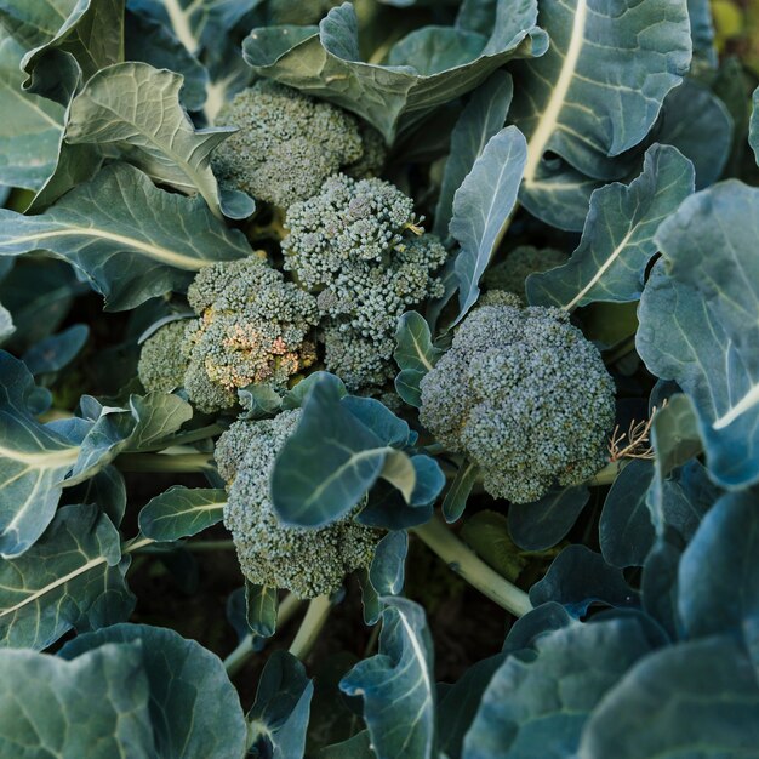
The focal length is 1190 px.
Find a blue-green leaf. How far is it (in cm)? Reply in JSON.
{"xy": [486, 209], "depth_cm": 60.1}
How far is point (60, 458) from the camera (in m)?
0.616
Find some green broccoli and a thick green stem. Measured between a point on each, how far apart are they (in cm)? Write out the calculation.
Green broccoli: pixel (360, 269), depth ≈ 61.1 cm
Thick green stem: pixel (473, 568), depth ≈ 63.3 cm
Offset in the image plane ≈ 16.8 cm
Depth offset = 63.3 - 61.1 = 2.2 cm
Distance = sqrt(offset in the image plane^2 + depth offset^2) = sqrt(16.8^2 + 2.2^2) = 16.9 cm
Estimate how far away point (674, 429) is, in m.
0.514
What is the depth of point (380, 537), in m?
0.587
